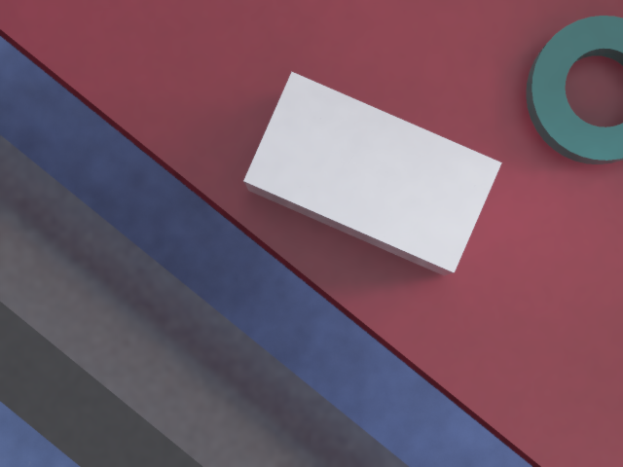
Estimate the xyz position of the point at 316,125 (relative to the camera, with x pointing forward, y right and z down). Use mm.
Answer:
(639, 2, -41)

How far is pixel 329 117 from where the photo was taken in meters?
0.639

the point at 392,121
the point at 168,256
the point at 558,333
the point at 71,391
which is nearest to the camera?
the point at 71,391

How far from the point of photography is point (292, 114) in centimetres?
63.9

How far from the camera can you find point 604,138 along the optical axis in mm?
669

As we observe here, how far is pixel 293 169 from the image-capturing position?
638mm

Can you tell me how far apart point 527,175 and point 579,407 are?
9.8cm

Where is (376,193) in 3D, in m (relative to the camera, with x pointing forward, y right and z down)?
(0.638, 0.025, -0.015)

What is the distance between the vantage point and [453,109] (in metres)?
0.689

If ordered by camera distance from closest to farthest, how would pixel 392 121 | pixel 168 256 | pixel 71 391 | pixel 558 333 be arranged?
pixel 71 391 → pixel 392 121 → pixel 558 333 → pixel 168 256

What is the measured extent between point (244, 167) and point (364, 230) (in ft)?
0.245

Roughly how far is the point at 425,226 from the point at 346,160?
40 millimetres

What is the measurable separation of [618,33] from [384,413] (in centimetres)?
75.1

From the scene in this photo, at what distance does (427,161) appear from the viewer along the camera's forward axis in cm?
63.8

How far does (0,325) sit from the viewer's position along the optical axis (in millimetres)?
432

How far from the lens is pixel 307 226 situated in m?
0.687

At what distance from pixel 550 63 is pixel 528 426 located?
0.487ft

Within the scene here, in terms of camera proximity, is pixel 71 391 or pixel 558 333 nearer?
pixel 71 391

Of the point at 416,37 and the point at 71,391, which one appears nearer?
the point at 71,391

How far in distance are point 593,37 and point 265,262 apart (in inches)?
29.19

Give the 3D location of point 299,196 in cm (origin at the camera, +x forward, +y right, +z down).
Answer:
(63.8, -0.5, -1.4)

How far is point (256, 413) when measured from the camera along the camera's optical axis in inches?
28.21
